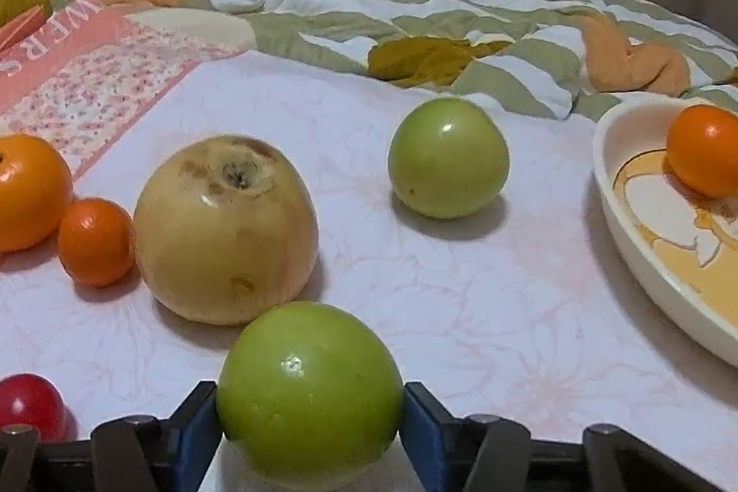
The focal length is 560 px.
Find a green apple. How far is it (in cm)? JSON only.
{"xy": [309, 390], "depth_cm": 11.9}
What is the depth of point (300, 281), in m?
0.207
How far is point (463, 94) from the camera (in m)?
0.597
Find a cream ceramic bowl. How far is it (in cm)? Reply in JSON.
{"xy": [628, 131], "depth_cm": 26.9}
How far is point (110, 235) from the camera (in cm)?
21.6
